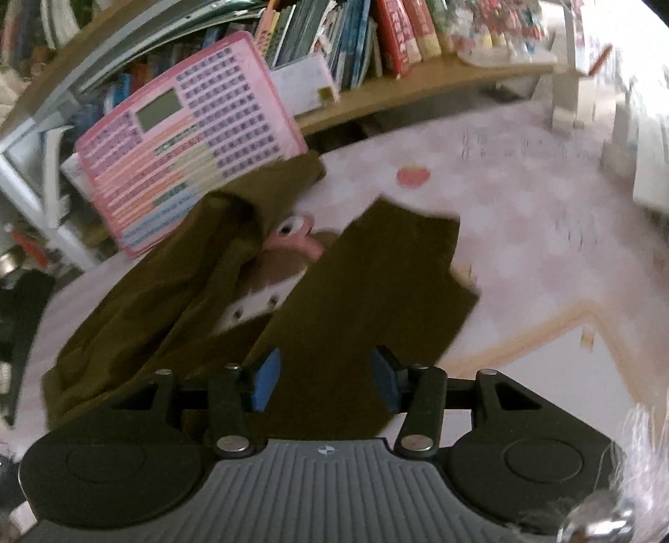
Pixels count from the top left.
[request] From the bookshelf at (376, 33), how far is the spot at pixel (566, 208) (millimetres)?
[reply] 359 mm.
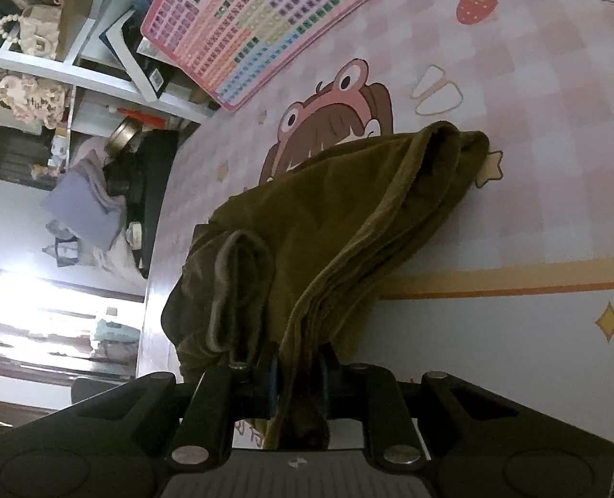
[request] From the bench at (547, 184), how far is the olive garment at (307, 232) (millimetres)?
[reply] 188 mm.
